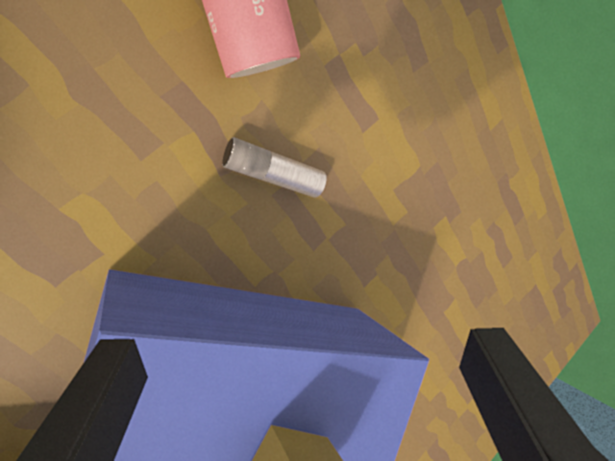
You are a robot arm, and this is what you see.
Along the camera's viewing axis, the battery at column 273, row 168 is one hundred sixty-nine millimetres out.
The Euclidean distance from the surface at column 159, row 23 to the box at column 255, row 371 measures one hundred forty-four millimetres.
In this image, the depth of the box at column 255, row 371 is roughly one hundred thirty-two millimetres.
The camera depth at the surface at column 146, row 414 is one hundred seventeen millimetres.
